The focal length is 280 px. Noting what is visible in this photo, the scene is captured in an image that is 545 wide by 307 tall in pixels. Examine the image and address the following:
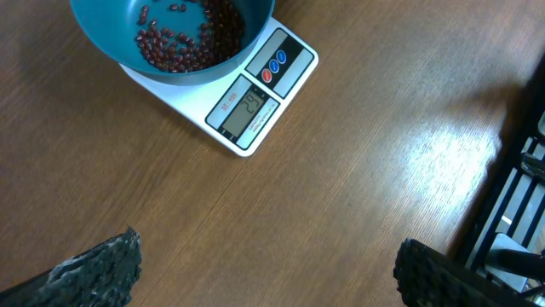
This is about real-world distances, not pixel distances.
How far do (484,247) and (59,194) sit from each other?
46.6 cm

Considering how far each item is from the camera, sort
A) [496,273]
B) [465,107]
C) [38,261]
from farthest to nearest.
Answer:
[465,107]
[496,273]
[38,261]

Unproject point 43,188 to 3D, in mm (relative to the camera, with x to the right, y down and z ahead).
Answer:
(-242, 36, 289)

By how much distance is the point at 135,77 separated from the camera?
29.5cm

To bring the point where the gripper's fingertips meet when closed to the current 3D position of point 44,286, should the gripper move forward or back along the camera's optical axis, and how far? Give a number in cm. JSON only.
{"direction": "back", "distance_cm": 3.6}

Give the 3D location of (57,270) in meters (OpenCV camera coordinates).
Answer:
(-0.053, 0.029, 0.067)

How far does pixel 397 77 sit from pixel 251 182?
0.744ft

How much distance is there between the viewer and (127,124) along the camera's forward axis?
12.11 inches

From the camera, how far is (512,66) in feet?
1.22

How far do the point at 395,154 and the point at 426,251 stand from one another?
0.885 feet

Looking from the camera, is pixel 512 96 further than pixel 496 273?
Yes

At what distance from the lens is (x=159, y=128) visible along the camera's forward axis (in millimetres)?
310

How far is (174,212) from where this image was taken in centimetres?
29.6

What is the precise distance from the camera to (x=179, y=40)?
287 mm

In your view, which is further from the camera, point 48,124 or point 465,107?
point 465,107

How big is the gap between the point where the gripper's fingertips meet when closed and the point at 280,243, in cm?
21.6

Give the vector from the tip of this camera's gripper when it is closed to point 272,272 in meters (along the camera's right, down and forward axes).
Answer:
(0.000, 0.093, 0.200)

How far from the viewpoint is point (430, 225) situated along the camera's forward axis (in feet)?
1.05

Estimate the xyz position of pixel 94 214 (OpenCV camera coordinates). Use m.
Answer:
(-0.187, 0.064, 0.289)

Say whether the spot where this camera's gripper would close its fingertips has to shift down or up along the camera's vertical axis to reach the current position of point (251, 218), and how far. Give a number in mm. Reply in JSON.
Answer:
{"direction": "down", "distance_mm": 37}

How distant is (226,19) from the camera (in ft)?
0.97

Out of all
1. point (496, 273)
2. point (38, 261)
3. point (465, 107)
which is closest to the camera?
point (38, 261)

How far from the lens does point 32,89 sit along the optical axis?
1.001 feet

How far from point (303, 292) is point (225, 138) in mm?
185

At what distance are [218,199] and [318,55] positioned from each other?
212 mm

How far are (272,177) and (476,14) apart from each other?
1.198 feet

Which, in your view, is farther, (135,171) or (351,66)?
(351,66)
